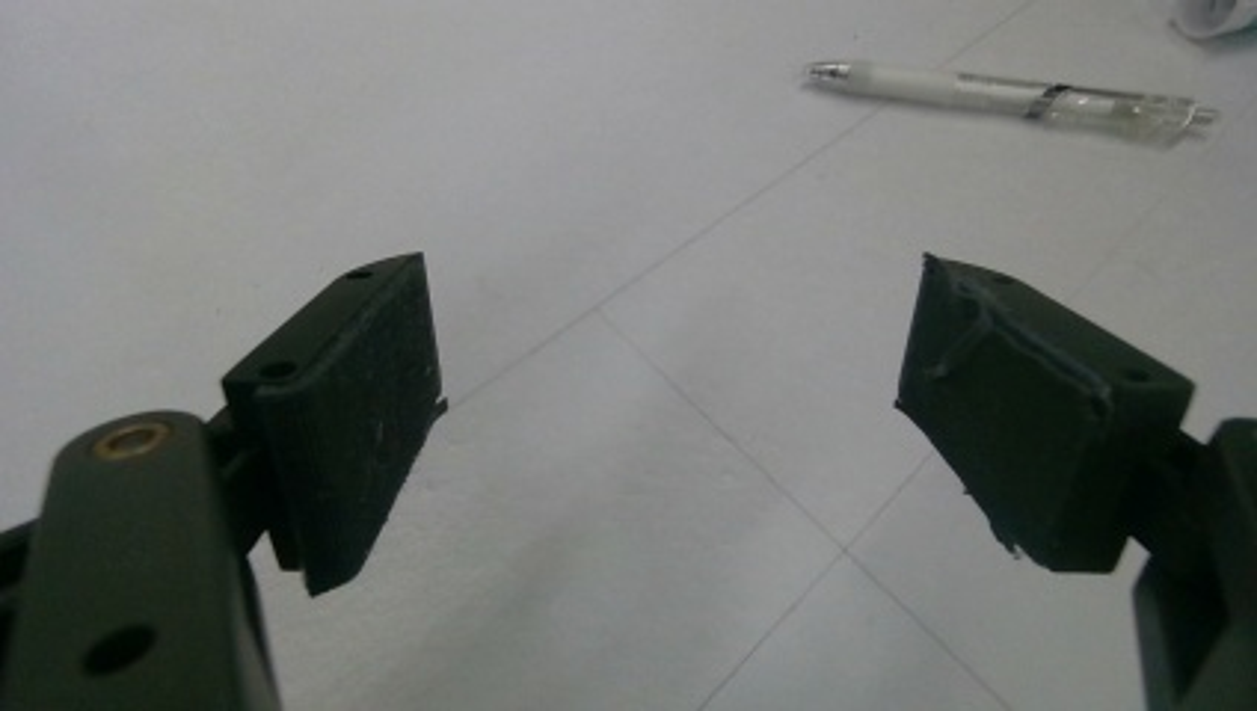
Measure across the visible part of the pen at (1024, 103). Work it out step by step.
Actual size: about 14.6 cm
Endpoints: (809, 79), (1204, 124)
Size in the image = sqrt((1204 - 809)^2 + (124 - 79)^2) = 398 px
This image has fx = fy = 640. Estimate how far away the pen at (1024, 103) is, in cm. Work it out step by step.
Depth = focal length * actual size / size in the image = 640 * 14.6 / 398 = 23.5 cm
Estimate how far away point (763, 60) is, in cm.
24.7
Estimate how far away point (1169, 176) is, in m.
0.222
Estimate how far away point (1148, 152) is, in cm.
22.8
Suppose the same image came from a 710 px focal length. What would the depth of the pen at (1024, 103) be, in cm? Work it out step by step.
Depth = focal length * actual size / size in the image = 710 * 14.6 / 398 = 26.0 cm
